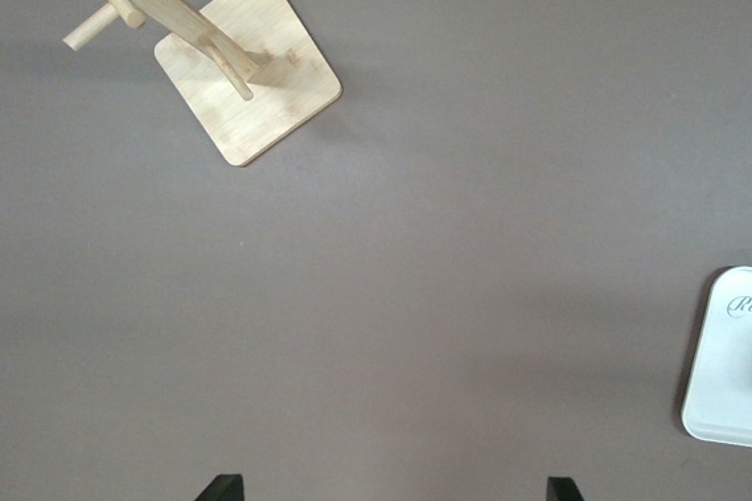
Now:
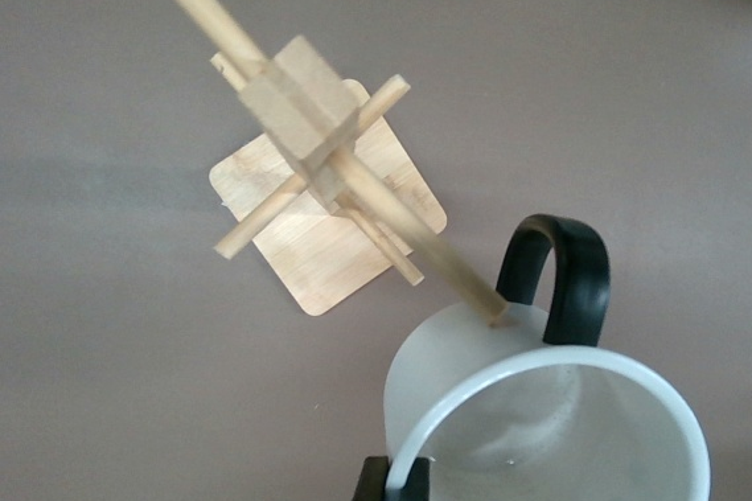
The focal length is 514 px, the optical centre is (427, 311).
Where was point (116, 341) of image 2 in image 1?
[94, 183]
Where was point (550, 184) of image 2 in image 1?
[434, 55]
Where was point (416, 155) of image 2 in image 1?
[317, 32]
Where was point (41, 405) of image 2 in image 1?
[44, 229]
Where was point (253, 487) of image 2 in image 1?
[193, 305]
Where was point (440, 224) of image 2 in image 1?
[333, 90]
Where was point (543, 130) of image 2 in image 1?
[427, 6]
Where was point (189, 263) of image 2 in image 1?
[143, 123]
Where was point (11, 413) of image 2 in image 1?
[25, 234]
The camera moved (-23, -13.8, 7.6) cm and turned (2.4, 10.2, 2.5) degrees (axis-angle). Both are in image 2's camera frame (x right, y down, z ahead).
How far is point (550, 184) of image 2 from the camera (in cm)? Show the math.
In image 1: (434, 55)
Lens distortion: small
Without the rotation = (434, 55) rotated by (-2.4, -10.2, -2.5) degrees = (332, 80)
Parallax in x = 332 - 550 = -218 px
Pixels from centre = 332 - 427 = -95 px
Depth = (focal length · move right - pixels from centre · move ahead) / parallax = (514 · (-23) - (-95) · 7.6) / (-218) = (-11822 - (-722)) / (-218) = -11100 / (-218) = 50.9 cm
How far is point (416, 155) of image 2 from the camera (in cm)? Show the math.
In image 1: (317, 32)
Lens distortion: small
Without the rotation = (317, 32) rotated by (-2.4, -10.2, -2.5) degrees = (208, 51)
Parallax in x = 208 - 416 = -208 px
Pixels from centre = 208 - 427 = -219 px
Depth = (focal length · move right - pixels from centre · move ahead) / parallax = (514 · (-23) - (-219) · 7.6) / (-208) = (-11822 - (-1664.4)) / (-208) = -10157.6 / (-208) = 48.8 cm
